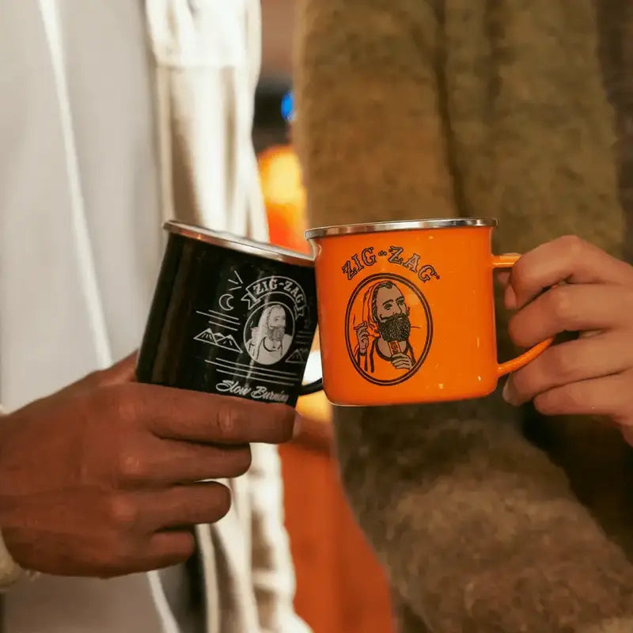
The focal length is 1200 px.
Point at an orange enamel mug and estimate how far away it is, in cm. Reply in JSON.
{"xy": [410, 311], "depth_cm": 53.2}
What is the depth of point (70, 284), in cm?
74.9
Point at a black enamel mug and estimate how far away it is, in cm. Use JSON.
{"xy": [229, 317], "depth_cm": 55.5}
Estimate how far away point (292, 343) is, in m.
0.571
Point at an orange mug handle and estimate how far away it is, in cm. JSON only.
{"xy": [532, 351], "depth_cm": 56.2}
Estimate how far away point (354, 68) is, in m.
0.617
